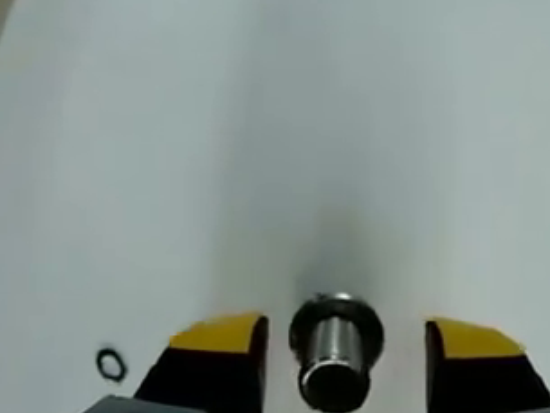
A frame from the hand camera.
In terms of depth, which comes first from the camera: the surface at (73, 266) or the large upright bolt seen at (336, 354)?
The large upright bolt seen at (336, 354), by the look of it.
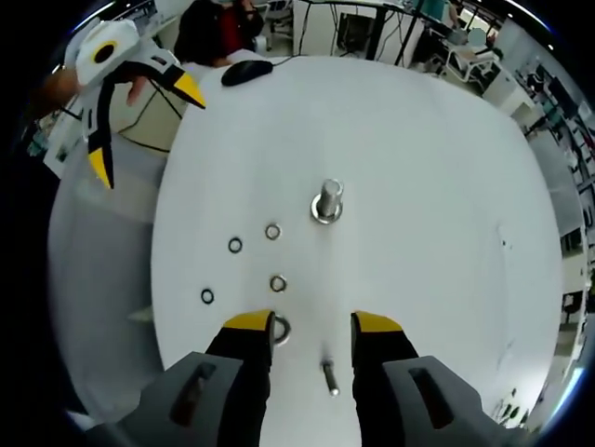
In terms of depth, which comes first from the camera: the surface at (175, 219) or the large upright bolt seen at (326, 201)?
The large upright bolt seen at (326, 201), by the look of it.
